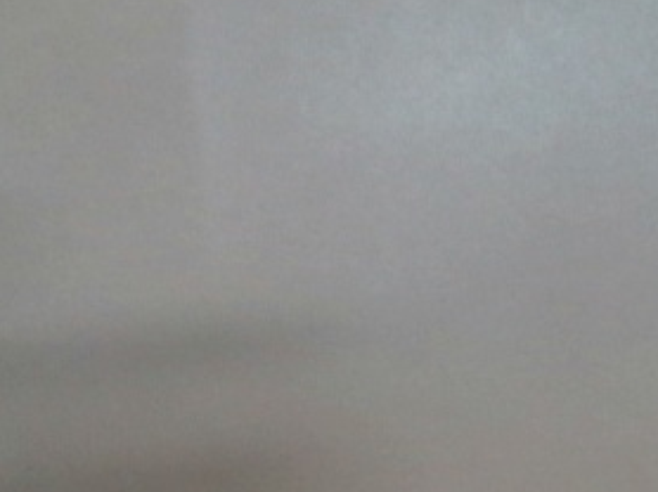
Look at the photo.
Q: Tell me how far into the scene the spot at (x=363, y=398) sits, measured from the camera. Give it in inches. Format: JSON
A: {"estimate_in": 23.5}
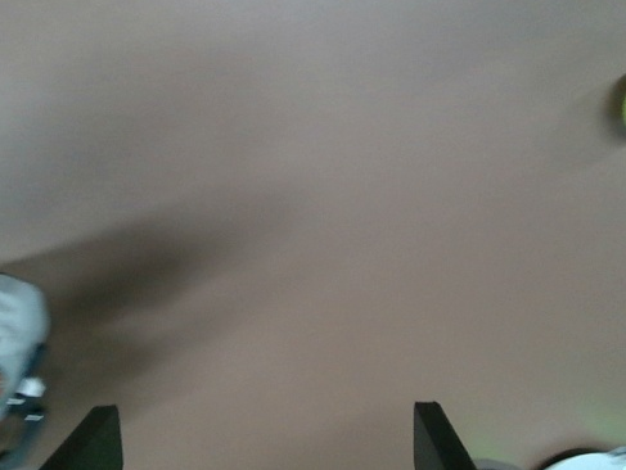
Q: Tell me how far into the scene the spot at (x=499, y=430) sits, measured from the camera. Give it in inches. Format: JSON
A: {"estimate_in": 23.3}
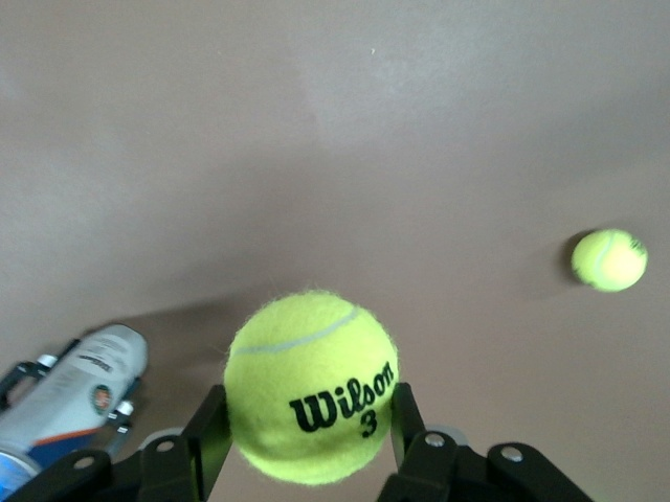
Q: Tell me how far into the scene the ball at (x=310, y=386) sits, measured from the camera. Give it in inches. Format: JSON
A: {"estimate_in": 4.8}
